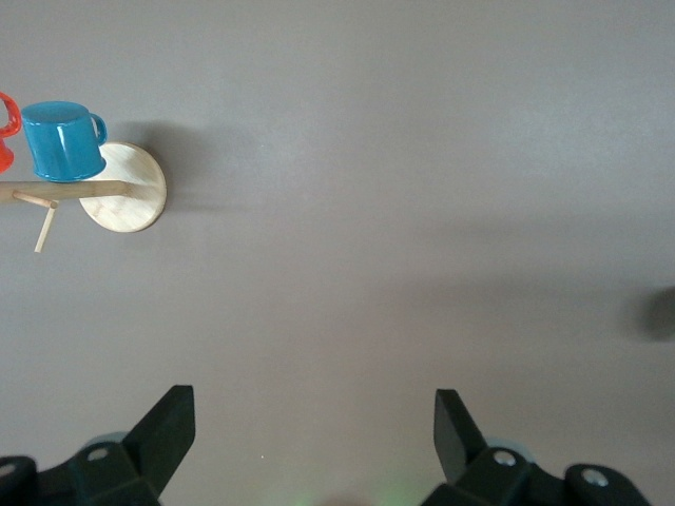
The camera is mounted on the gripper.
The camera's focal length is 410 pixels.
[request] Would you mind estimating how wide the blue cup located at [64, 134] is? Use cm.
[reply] About 8.7 centimetres across.
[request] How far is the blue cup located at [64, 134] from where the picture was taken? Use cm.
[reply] Approximately 44.3 centimetres.
